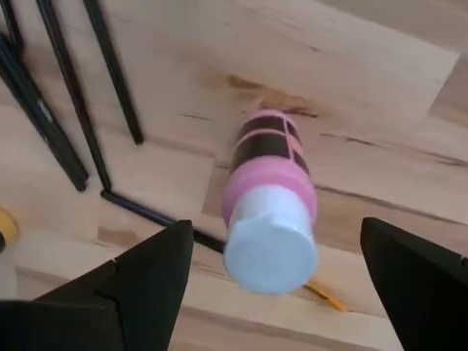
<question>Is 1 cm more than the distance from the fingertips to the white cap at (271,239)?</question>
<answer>no</answer>
